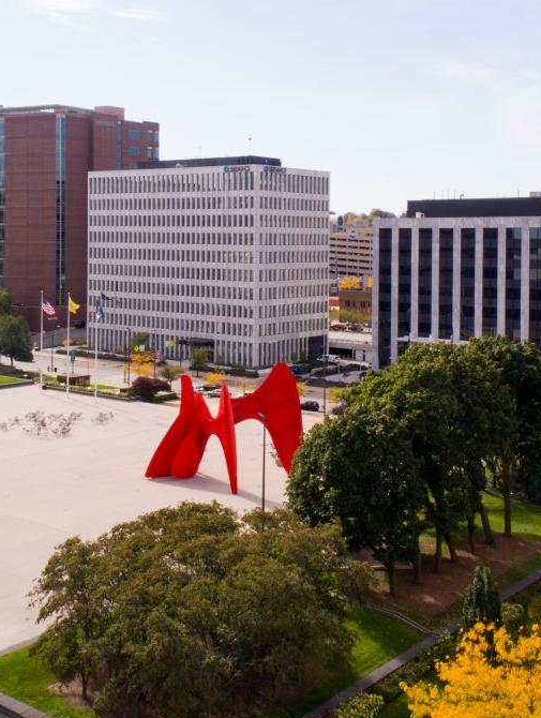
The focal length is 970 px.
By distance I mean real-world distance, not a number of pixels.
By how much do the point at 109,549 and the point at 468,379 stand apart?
76.9 feet

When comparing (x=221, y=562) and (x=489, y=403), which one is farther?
(x=489, y=403)

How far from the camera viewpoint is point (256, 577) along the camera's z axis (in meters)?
35.3

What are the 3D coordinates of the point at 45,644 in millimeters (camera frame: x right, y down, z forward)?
(-8381, 10639, 36221)

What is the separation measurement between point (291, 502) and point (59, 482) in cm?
2745

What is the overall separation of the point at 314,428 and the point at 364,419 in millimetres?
3420

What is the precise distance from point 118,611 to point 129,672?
7.12 ft

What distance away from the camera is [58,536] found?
57236mm

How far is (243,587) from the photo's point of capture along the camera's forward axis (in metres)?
35.4

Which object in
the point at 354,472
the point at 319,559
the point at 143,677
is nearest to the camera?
the point at 143,677

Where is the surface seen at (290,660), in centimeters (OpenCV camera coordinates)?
(72, 1067, 3441)

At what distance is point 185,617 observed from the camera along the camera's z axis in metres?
33.8

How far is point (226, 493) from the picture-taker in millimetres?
68144

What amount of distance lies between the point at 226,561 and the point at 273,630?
11.3 feet

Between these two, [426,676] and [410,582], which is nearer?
[426,676]

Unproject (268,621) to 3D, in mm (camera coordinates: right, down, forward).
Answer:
(-76, 9272, 34436)

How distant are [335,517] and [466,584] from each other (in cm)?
1018

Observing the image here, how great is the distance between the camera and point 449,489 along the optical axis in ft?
164

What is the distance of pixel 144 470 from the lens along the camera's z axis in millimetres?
74304

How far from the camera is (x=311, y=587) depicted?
36.1 m

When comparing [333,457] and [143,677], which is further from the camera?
[333,457]

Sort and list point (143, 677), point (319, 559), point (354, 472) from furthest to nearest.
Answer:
point (354, 472), point (319, 559), point (143, 677)

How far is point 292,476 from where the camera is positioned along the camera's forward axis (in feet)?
159
